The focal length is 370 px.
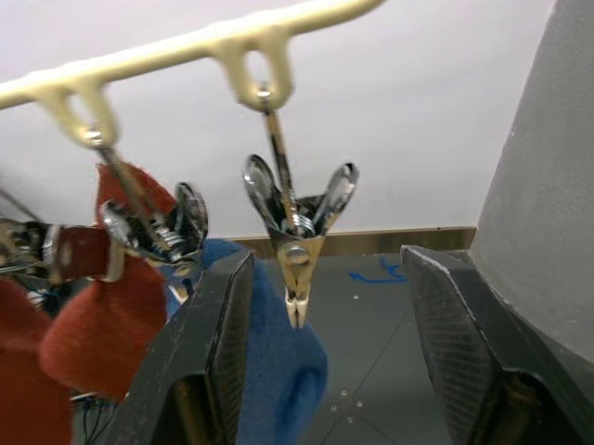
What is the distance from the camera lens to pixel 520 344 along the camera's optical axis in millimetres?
62

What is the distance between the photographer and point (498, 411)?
0.062 meters

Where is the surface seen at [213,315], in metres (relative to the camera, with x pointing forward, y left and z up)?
(0.069, 0.016, -0.018)

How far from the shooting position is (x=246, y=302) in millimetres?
85

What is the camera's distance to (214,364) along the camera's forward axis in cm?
6.3

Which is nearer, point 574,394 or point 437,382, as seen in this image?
point 574,394

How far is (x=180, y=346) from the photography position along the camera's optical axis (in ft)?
0.210

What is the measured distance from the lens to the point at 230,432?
2.89 inches

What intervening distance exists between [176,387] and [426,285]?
61 millimetres

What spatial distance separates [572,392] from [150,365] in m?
0.070

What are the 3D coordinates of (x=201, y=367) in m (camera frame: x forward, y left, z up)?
(0.060, 0.016, -0.025)

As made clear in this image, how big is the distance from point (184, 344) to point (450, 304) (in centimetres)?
5.3

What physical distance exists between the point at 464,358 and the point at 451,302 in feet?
0.036

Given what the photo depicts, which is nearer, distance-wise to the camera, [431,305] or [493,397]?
[493,397]

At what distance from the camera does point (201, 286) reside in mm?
79

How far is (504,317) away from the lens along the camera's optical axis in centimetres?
6.7

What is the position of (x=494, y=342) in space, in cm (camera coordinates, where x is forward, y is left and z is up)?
(6.3, -3.4, -2.1)

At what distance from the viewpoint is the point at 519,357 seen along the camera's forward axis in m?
0.060

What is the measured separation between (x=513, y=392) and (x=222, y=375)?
0.050 metres

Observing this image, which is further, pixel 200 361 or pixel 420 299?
pixel 420 299
